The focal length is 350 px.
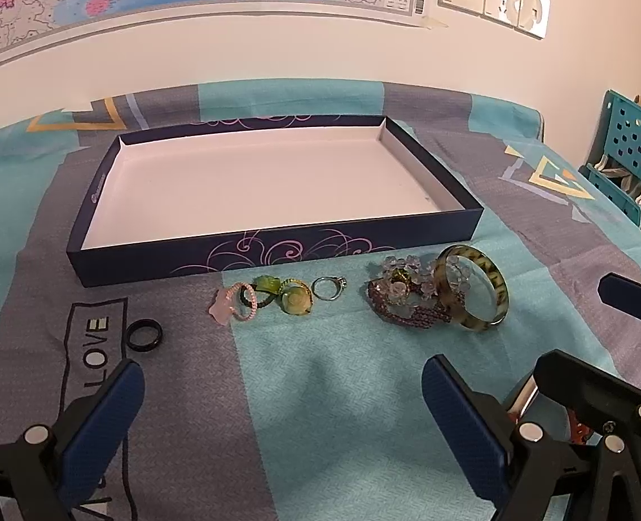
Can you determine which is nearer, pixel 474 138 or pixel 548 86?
pixel 474 138

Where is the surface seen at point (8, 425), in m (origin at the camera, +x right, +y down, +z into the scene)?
(-0.165, 0.091, 0.113)

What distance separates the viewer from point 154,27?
317mm

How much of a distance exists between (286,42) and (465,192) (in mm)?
300

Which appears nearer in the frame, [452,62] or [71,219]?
[71,219]

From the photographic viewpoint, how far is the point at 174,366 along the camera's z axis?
165mm

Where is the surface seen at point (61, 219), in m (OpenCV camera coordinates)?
(-0.221, -0.036, 0.236)

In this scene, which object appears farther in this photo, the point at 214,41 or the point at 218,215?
the point at 214,41

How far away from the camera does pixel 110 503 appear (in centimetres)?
10.5

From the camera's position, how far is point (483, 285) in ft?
0.772

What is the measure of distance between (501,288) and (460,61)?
42.6 centimetres

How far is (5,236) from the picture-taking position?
215 millimetres

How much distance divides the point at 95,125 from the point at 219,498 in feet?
1.431

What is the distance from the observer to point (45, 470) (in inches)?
1.80

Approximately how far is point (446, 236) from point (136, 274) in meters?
0.224

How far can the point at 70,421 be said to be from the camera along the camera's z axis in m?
0.062

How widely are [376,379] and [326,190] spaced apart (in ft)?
0.571

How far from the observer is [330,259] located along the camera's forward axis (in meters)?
0.237

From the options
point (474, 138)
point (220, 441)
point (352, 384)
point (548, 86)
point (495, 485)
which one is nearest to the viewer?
point (495, 485)

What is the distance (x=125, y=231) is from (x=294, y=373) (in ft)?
0.553

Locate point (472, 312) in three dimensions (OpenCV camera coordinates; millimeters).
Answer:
(102, 34, 216)

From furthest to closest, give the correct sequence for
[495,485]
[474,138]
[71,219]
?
[474,138], [71,219], [495,485]

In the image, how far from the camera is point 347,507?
12.5 centimetres
